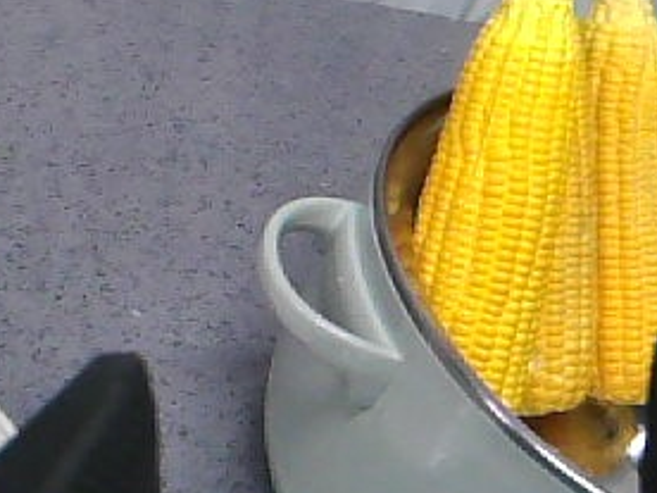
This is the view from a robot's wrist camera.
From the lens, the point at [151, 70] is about 639mm away.
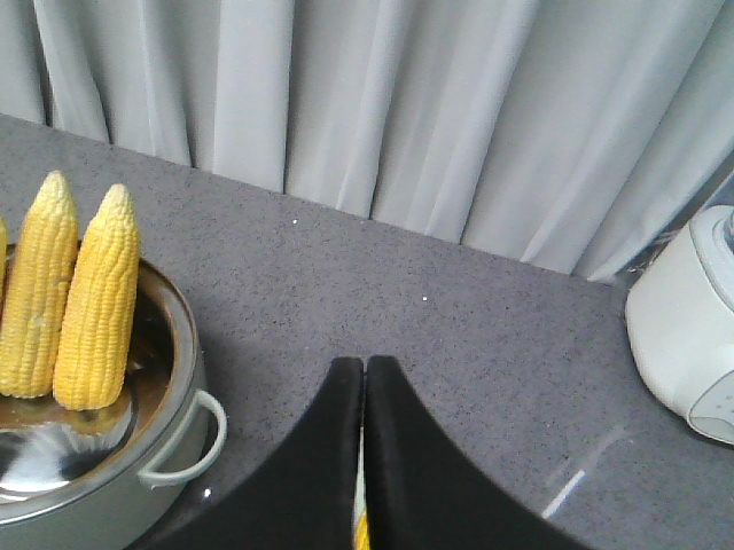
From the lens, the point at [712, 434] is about 571mm away.
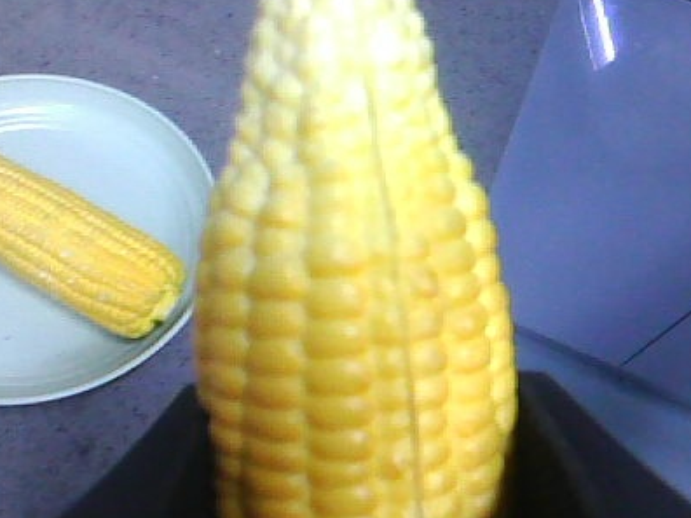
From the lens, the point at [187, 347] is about 458mm away.
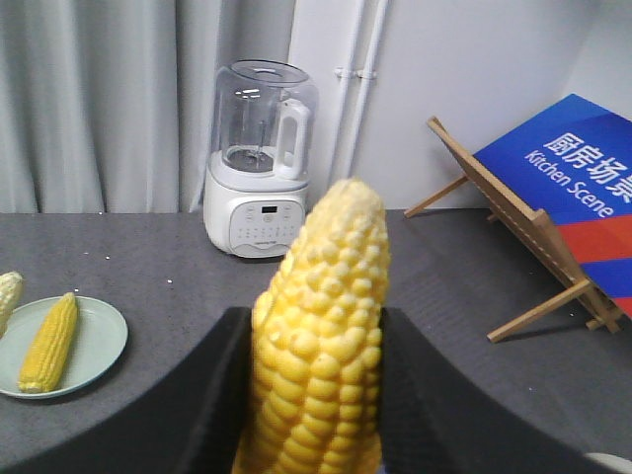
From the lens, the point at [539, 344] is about 886mm away.
